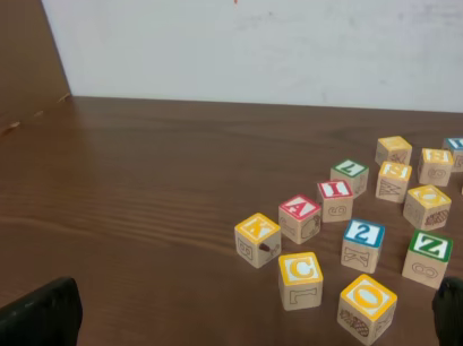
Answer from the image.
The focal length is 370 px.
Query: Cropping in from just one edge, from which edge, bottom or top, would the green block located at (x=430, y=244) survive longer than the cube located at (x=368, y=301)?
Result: bottom
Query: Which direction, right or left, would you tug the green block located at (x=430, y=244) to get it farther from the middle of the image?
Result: right
